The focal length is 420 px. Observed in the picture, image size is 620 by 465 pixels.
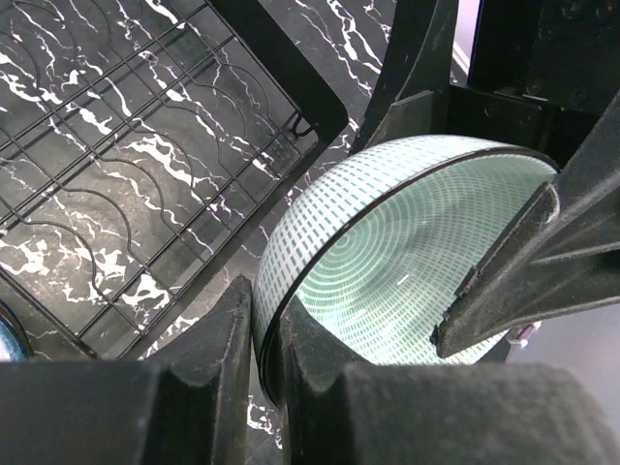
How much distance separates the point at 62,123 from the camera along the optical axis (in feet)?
1.01

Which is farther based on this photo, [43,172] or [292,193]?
[292,193]

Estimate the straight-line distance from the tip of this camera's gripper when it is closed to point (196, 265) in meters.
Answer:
0.21

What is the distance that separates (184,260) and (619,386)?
2.221ft

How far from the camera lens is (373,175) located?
11.3 centimetres

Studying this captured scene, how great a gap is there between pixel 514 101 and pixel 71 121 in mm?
307

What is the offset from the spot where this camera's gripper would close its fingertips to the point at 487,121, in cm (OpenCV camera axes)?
(8.5, -6.2, 2.0)

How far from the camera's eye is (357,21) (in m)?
0.50

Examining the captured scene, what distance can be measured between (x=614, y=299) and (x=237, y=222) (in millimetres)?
287

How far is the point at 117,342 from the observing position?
0.30 m

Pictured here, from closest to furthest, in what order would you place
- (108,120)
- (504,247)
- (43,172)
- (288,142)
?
(504,247)
(43,172)
(108,120)
(288,142)

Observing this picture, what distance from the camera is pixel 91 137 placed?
319 mm

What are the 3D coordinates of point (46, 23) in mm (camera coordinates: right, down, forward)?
(-211, -168, 316)

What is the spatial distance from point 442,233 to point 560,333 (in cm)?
55.1

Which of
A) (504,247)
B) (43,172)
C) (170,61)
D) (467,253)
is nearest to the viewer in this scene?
(504,247)

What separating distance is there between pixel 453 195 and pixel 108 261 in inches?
10.42

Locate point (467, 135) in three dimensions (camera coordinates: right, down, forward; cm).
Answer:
(6.3, -3.9, 17.6)

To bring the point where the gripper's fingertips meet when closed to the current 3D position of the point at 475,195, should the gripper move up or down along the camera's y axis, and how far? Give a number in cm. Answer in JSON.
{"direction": "up", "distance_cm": 3.1}

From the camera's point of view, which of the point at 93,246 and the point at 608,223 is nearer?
the point at 608,223

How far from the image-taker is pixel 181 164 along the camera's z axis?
35.6 cm

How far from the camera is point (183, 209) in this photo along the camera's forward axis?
13.78 inches

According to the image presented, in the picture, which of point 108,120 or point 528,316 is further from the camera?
point 108,120

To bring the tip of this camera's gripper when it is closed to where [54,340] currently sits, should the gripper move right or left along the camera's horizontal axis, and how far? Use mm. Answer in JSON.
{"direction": "left", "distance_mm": 166}

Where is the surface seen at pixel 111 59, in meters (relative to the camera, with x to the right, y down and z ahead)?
(-0.168, -0.146, 0.339)

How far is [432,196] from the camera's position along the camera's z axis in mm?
148

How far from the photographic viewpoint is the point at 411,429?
31mm

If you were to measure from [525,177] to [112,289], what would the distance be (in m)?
0.29
